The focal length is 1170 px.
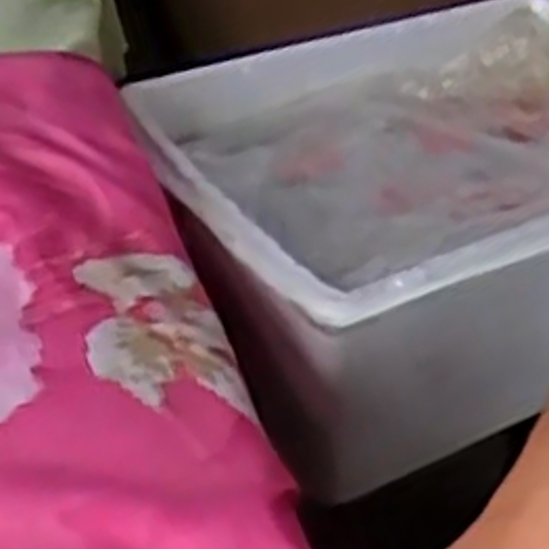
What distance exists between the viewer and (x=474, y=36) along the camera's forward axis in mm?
850

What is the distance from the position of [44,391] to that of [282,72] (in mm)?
389

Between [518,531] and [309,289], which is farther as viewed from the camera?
[309,289]

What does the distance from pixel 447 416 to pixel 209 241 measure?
17.3cm

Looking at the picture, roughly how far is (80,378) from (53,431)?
0.097 feet

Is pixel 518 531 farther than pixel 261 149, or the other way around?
pixel 261 149

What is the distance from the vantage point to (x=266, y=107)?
0.80 meters

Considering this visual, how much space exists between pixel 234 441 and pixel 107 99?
281mm

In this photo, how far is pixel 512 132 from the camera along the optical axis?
0.82 m

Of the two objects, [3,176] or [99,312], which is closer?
[99,312]

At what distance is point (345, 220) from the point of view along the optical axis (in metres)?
0.74

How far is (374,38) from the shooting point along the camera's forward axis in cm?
83.4

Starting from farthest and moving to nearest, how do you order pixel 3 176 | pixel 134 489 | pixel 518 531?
pixel 3 176, pixel 134 489, pixel 518 531

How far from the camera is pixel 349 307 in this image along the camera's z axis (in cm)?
59.2

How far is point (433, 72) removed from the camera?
0.85m

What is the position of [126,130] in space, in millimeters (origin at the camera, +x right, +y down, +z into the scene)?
(-79, -77, 648)

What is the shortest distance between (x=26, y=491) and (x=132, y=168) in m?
0.23

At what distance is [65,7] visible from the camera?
0.78 m

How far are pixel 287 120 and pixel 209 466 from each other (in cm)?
40.4

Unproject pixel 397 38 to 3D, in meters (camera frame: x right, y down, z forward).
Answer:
(0.088, -0.168, 0.841)

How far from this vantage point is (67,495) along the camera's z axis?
1.400ft

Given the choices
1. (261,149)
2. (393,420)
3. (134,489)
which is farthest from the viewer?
(261,149)

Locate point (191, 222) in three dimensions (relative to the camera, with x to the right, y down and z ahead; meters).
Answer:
(-0.043, -0.027, 0.628)
